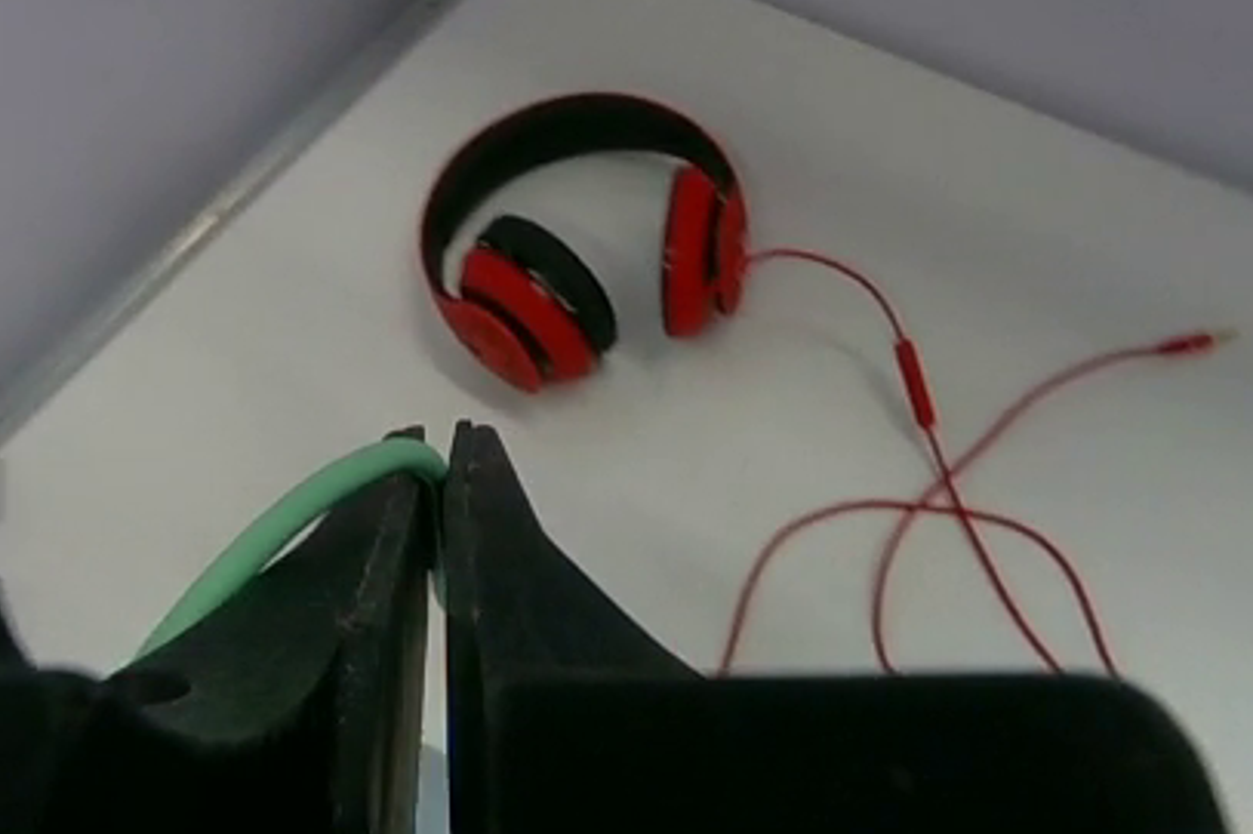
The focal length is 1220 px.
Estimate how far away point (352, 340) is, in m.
0.683
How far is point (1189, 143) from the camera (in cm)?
60.7
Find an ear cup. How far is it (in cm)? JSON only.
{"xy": [518, 238], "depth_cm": 58.2}
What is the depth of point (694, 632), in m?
0.543
